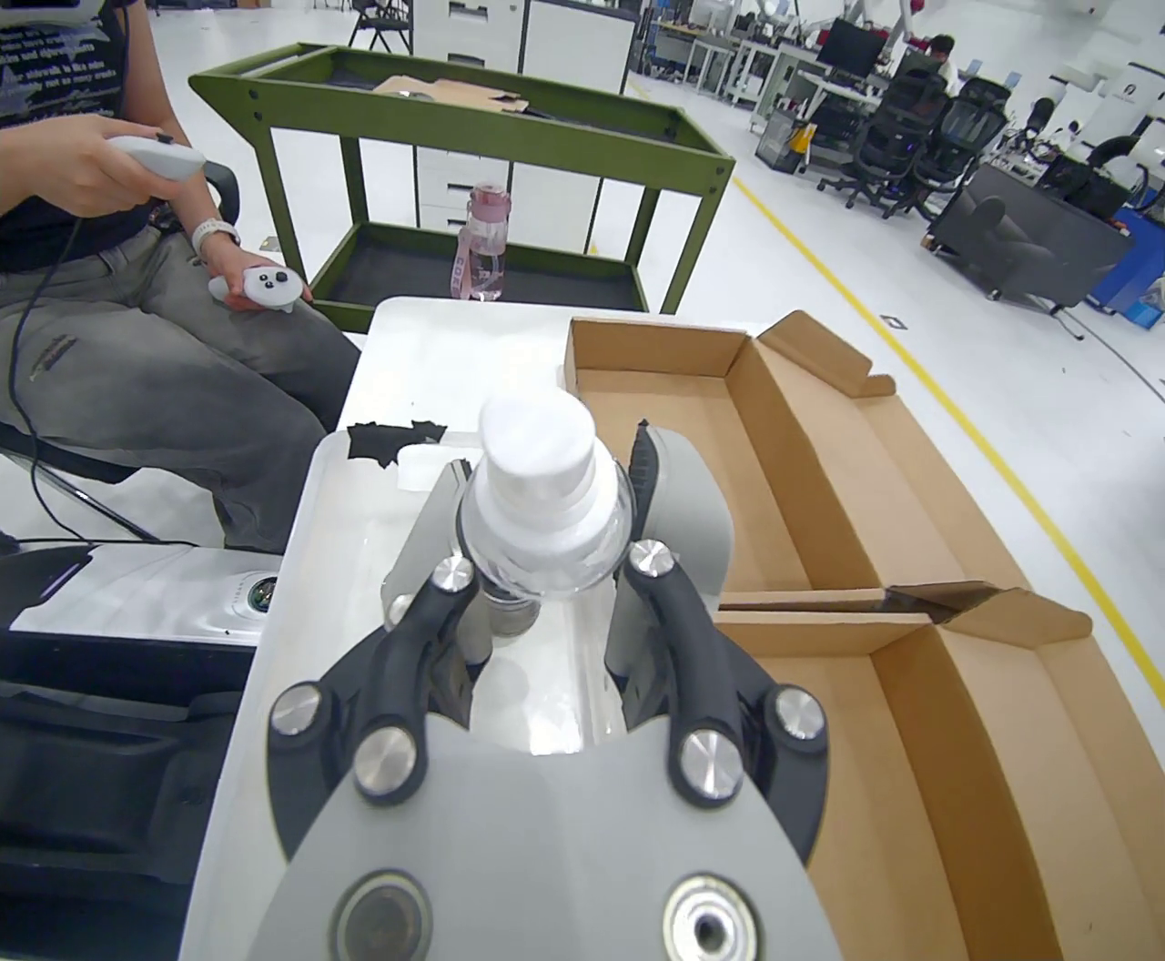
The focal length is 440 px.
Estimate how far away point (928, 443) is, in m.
0.521
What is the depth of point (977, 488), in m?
1.438
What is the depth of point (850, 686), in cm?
32.5
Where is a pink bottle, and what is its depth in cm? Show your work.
Location: (479, 265)
Opposite edges: (458, 239), (505, 244)
Apparent size = √((505 − 458)² + (244 − 239)²) = 47 px
Physical size ≈ 9.4 cm
Distance = focal length × physical size ÷ apparent size = 440 × 9.4 ÷ 47 = 88.0 cm
